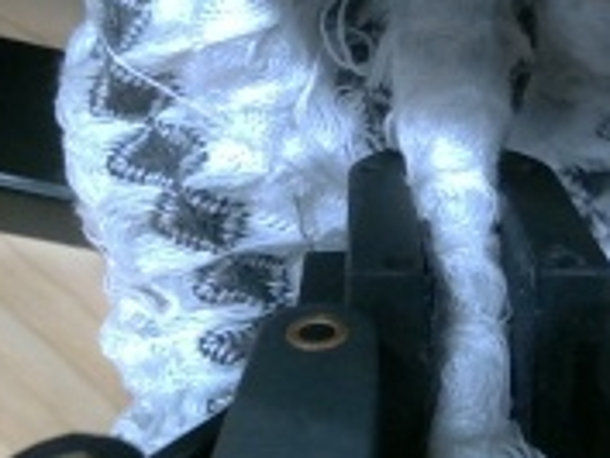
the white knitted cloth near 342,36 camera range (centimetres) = 9.1
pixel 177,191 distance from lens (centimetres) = 9.1
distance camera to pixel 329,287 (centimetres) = 8.1
